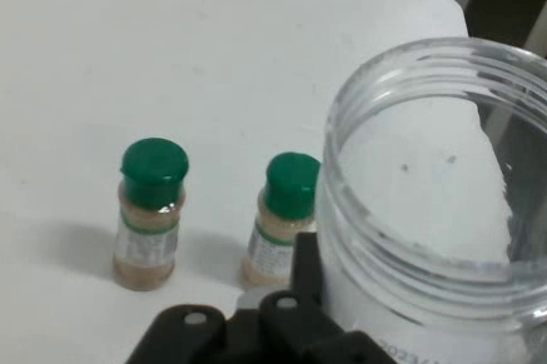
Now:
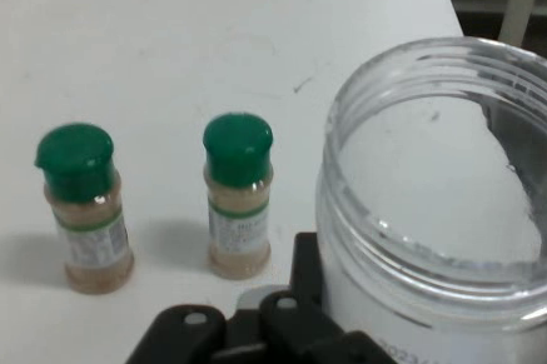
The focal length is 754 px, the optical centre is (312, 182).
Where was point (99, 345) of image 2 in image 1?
[135, 337]
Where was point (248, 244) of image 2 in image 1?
[284, 269]
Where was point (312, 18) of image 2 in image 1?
[352, 66]
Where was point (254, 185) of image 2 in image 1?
[301, 220]
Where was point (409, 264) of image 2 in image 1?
moved
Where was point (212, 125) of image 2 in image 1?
[275, 161]
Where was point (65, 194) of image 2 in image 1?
[137, 199]
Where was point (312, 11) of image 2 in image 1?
[353, 60]
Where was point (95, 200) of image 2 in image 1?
[162, 210]
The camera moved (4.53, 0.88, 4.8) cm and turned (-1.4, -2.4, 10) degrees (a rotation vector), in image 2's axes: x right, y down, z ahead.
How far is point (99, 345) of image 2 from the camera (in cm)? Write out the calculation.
Match in image 1: (135, 337)
Lens distortion: small
With the camera's turn undone = (135, 337) rotated by (1.4, 2.4, -10) degrees = (196, 342)
Shift in x = 196 - 99 = 97 px
Pixels from centre = 196 - 312 = -116 px
Depth = (focal length * move right - pixels from centre * move ahead) / shift = (754 * 4.53 - (-116) * 4.8) / 97 = (3415.62 - (-556.8)) / 97 = 3972.42 / 97 = 41.0 cm
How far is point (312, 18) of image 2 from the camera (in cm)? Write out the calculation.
Match in image 1: (352, 66)
Lens distortion: small
With the camera's turn undone = (352, 66) rotated by (1.4, 2.4, -10) degrees = (361, 39)
Shift in x = 361 - 312 = 49 px
Pixels from centre = 361 - 312 = 49 px
Depth = (focal length * move right - pixels from centre * move ahead) / shift = (754 * 4.53 - 49 * 4.8) / 49 = (3415.62 - 235.2) / 49 = 3180.42 / 49 = 64.9 cm
